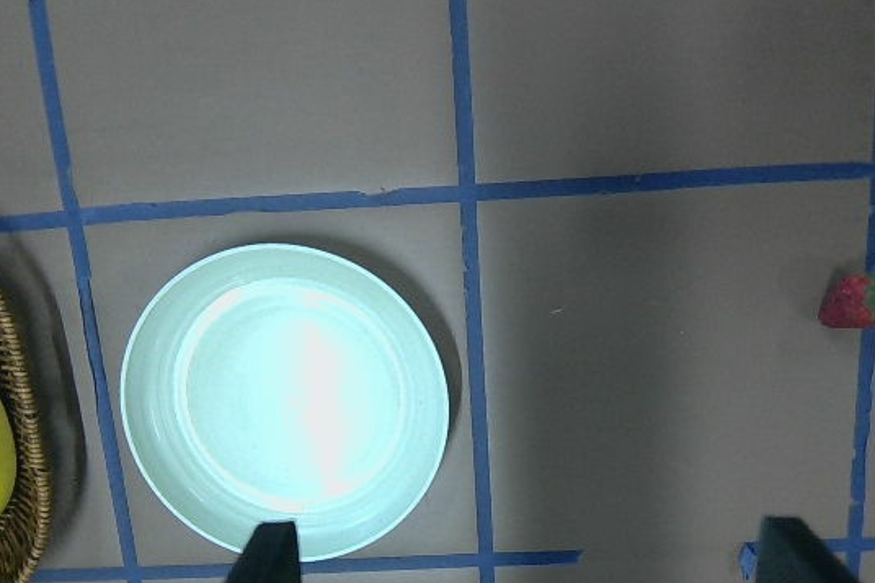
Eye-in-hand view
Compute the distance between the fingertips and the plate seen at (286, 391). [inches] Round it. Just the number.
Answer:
13
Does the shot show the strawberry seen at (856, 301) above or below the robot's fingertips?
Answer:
above
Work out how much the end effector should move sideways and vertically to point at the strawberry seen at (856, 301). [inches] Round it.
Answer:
right by 8; up by 0
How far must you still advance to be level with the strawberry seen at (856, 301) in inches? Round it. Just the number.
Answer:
11
